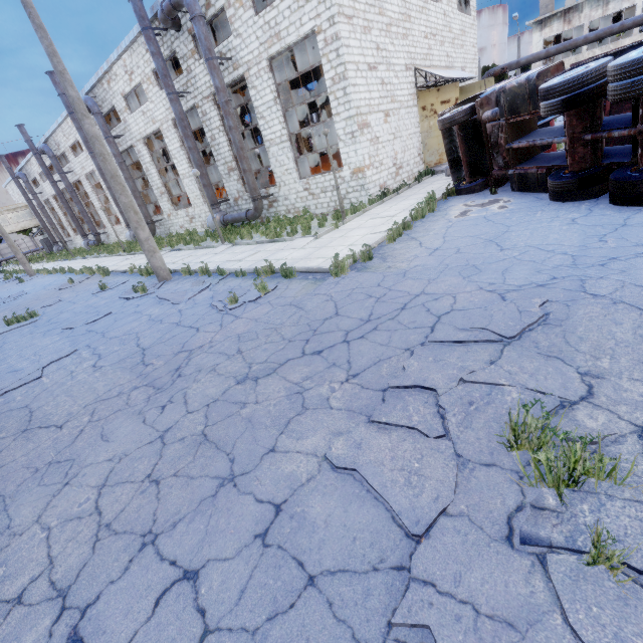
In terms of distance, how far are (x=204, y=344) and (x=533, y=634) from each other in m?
5.57

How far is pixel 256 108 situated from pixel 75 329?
43.7 ft

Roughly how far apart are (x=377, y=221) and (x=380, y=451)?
394 inches

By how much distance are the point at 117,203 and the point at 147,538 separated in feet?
105

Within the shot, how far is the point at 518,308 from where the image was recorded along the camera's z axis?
4.29 meters

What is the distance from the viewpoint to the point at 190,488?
10.2 feet

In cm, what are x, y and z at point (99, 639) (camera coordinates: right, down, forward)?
(-150, 215, 217)

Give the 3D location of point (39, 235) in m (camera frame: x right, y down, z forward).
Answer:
(-43.20, -13.17, 49.28)

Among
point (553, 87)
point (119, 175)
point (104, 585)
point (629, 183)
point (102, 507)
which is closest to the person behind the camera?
point (104, 585)

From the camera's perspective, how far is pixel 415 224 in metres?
9.80

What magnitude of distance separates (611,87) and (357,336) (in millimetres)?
6741

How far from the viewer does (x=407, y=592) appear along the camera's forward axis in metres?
1.89

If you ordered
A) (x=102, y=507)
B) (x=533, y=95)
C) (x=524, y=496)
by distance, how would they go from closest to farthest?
1. (x=524, y=496)
2. (x=102, y=507)
3. (x=533, y=95)

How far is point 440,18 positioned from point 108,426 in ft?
84.2

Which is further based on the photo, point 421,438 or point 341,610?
point 421,438

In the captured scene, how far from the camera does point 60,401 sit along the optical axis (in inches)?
214

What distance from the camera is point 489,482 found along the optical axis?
7.97 feet

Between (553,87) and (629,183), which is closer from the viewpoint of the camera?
(629,183)

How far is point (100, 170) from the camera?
26.5m

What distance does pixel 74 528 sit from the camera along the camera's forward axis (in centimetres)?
303

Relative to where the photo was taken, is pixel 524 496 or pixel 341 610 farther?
pixel 524 496

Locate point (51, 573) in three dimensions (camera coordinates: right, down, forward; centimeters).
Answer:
(-226, 211, 269)

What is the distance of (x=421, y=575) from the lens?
1.96 metres
